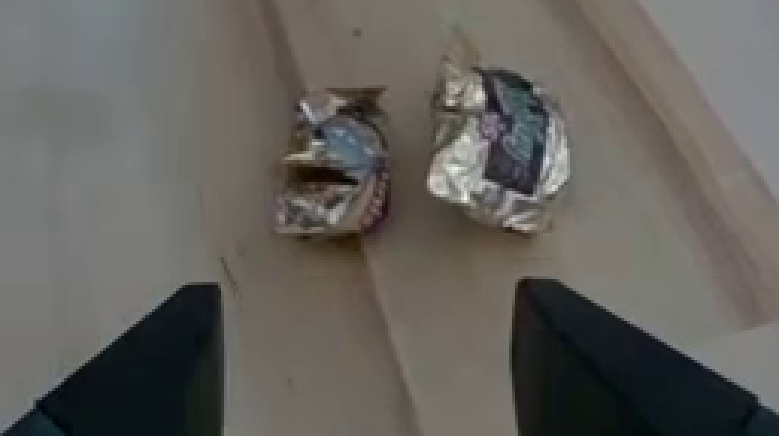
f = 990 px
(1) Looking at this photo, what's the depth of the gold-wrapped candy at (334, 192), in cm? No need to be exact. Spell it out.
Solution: twenty-two centimetres
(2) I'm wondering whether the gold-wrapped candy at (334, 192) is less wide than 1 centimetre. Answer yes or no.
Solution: no
